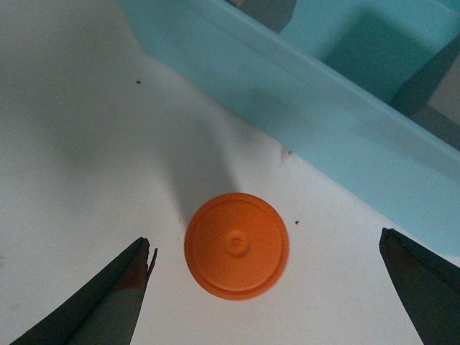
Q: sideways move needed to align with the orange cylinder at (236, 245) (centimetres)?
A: 0.5 cm to the left
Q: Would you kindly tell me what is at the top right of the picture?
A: A light blue, open container-like object
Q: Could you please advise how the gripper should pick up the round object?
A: Center the open fingers on either side of it, then close them gently around its rim.
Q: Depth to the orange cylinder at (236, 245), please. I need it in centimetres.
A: 12.4 cm
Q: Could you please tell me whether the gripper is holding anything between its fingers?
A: No, the gripper's fingers are open and not holding anything.
